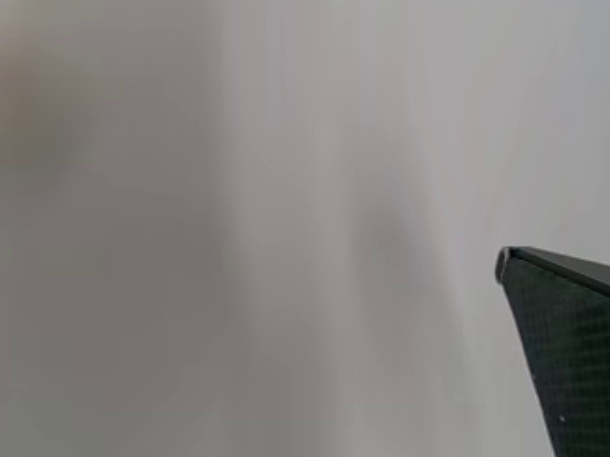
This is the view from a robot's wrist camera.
If I drew a straight line from pixel 215,23 to pixel 337,230, how long would it be in cm? A rough figure will do.

7 centimeters

Estimate the distance from the camera to pixel 209,157. [cm] A rough figure will do.

17 centimeters

From the camera, how far is pixel 373,121 in cm? A rough figure will do.

18 centimeters

What distance is there between pixel 373,121 and pixel 552,298 in cm? A rough figure will do.

10 centimeters

does the camera sit more than 7 centimeters from pixel 337,230

yes

